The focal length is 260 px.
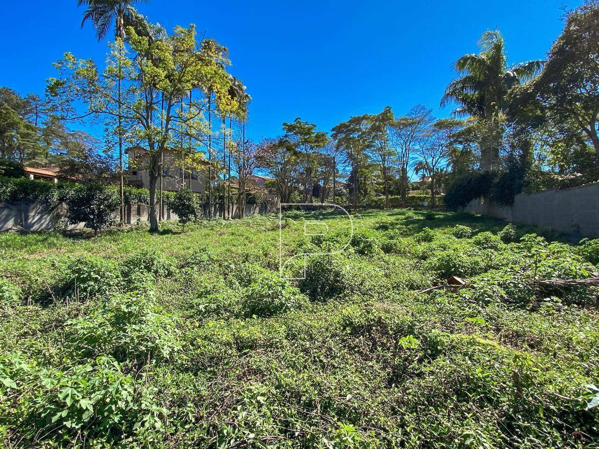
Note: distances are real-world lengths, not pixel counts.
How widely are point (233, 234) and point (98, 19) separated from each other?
1208 cm

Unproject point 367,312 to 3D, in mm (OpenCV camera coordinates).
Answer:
(886, 1141, 3418)

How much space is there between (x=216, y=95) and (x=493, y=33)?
1790 cm

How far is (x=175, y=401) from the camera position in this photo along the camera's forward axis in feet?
6.72

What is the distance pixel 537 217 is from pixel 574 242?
4.74 m

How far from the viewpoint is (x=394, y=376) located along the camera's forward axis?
93.0 inches

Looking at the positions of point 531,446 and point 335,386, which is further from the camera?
point 335,386

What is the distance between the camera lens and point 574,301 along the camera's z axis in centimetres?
349

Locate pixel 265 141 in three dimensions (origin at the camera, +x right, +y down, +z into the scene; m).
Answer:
(-2.99, -7.37, 23.19)

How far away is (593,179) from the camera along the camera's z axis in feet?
33.5

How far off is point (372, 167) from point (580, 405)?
31209 mm

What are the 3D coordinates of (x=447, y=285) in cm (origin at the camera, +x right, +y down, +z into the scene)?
(248, 102, 441)

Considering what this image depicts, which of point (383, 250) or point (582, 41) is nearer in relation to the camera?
point (383, 250)

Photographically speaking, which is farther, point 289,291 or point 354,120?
point 354,120

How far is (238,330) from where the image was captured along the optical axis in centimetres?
306

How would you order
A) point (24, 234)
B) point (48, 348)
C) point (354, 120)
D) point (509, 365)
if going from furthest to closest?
1. point (354, 120)
2. point (24, 234)
3. point (48, 348)
4. point (509, 365)

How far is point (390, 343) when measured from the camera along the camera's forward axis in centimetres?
278

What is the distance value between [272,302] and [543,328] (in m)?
3.05

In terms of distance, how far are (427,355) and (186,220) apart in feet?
45.1

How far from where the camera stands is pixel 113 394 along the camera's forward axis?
5.61 ft

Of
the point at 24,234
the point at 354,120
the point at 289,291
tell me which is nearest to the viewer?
the point at 289,291

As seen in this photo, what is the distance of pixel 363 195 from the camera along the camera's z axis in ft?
117

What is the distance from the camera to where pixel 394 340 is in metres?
2.84
